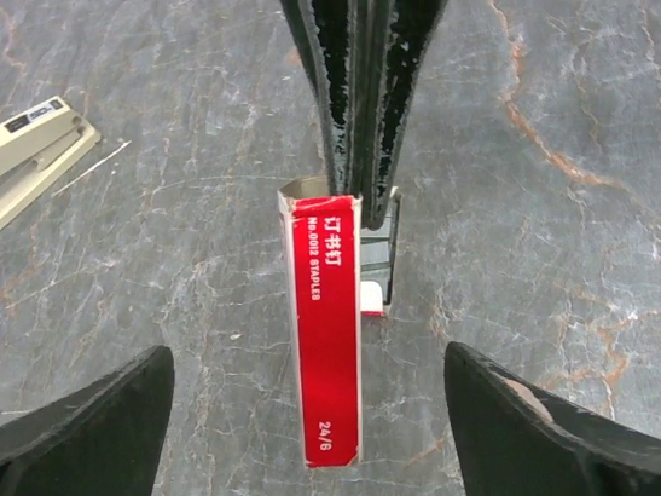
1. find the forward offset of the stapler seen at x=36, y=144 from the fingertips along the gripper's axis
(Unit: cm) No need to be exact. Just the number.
23
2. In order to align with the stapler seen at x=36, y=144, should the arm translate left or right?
left
